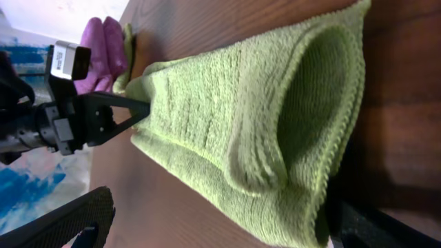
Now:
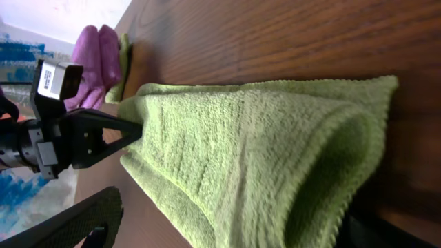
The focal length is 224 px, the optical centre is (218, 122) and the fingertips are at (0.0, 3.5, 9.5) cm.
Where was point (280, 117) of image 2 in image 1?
[269, 46]
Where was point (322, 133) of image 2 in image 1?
[302, 44]
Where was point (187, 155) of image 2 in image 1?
[193, 116]
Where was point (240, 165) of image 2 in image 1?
[240, 103]
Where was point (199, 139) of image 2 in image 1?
[203, 98]
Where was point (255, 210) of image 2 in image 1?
[252, 125]
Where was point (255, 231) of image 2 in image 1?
[254, 140]
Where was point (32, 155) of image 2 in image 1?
[50, 134]
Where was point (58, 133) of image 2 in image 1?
[72, 110]
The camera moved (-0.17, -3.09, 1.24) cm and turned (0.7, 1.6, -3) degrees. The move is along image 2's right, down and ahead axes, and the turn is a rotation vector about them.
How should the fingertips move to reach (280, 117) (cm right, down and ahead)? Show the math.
Match in image 1: (269, 46)
Lens distortion: small
Corrected for the turn = (269, 46) rotated by (-0.7, -1.6, 3) degrees = (266, 52)
Parallax in y = 52 - 117 = -65 px
Pixels from centre = 52 - 122 = -70 px
Depth = (focal length * move down - pixels from centre * move ahead) / parallax = (224 * (-3.09) - (-70) * 1.24) / (-65) = (-692.16 - (-86.8)) / (-65) = -605.36 / (-65) = 9.3 cm
Right of the camera = (x - centre x) * depth / focal length = (280 - 218) * 9.3 / 224 = 2.6 cm
Down from the camera = (y - centre y) * depth / focal length = (117 - 122) * 9.3 / 224 = -0.2 cm
From the fingertips = (right, down, depth) - fingertips = (2.6, -0.2, 9.3) - (0.0, 3.5, 9.5) = (2.6, -3.7, -0.2) cm
Would the fingertips close on that exact spot? no
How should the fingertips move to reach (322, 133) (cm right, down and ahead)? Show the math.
Match in image 1: (302, 44)
Lens distortion: small
Corrected for the turn = (302, 44) rotated by (-0.7, -1.6, 3) degrees = (298, 52)
Parallax in y = 52 - 133 = -81 px
Pixels from centre = 52 - 122 = -70 px
Depth = (focal length * move down - pixels from centre * move ahead) / parallax = (224 * (-3.09) - (-70) * 1.24) / (-81) = (-692.16 - (-86.8)) / (-81) = -605.36 / (-81) = 7.5 cm
Right of the camera = (x - centre x) * depth / focal length = (322 - 218) * 7.5 / 224 = 3.5 cm
Down from the camera = (y - centre y) * depth / focal length = (133 - 122) * 7.5 / 224 = 0.4 cm
From the fingertips = (right, down, depth) - fingertips = (3.5, 0.4, 7.5) - (0.0, 3.5, 9.5) = (3.5, -3.1, -2.0) cm
Would the fingertips close on that exact spot? no
